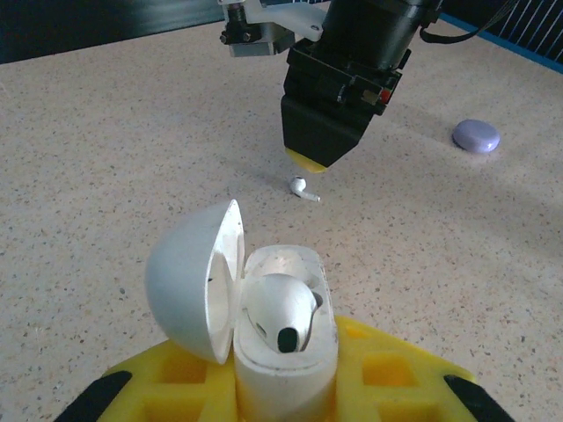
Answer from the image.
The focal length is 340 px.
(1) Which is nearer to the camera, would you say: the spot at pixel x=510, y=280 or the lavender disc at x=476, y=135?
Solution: Pretty sure it's the spot at pixel x=510, y=280.
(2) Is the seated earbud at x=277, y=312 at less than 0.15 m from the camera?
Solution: Yes
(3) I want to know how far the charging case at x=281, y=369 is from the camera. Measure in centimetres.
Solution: The depth is 5.7 cm.
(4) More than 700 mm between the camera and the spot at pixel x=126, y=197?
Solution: No
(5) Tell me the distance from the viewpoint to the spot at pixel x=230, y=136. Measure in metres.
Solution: About 0.384 m from the camera.
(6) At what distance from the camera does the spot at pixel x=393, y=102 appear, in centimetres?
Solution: Estimated at 45.6 cm.
